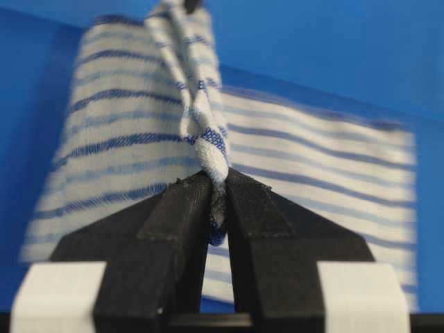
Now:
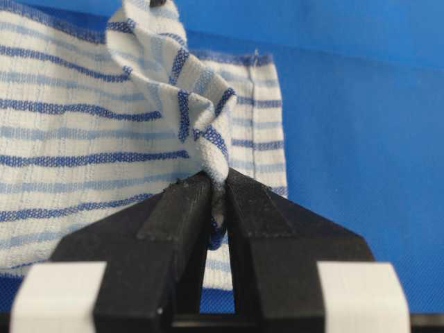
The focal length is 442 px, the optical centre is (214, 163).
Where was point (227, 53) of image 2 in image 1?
[353, 115]
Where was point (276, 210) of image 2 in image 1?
on the gripper
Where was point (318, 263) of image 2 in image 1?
on the gripper
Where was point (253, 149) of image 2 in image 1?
[376, 203]
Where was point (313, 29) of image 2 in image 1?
[428, 100]
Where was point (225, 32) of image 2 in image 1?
[351, 96]
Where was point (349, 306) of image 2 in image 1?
on the gripper
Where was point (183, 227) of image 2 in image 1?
on the gripper
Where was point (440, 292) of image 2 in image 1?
out of view
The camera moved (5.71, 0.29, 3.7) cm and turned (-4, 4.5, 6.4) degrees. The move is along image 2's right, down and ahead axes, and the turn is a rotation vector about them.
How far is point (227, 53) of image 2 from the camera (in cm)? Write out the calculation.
Same point in image 1: (353, 115)
Lens distortion: small
With the camera's turn undone = (353, 115) rotated by (4, -4.5, -6.4) degrees = (309, 72)
Shift in x = 309 − 227 = 82 px
Pixels from centre = 309 − 214 = 95 px
Depth = (focal length × move right − pixels from centre × move ahead) ÷ shift = (442 × 5.71 − 95 × 3.7) ÷ 82 = (2523.82 − 351.5) ÷ 82 = 2172.32 ÷ 82 = 26.5 cm
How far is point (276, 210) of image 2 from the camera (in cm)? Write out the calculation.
Same point in image 1: it moves with the camera, so can't triangulate
Depth by eye ≈ 11.0 cm
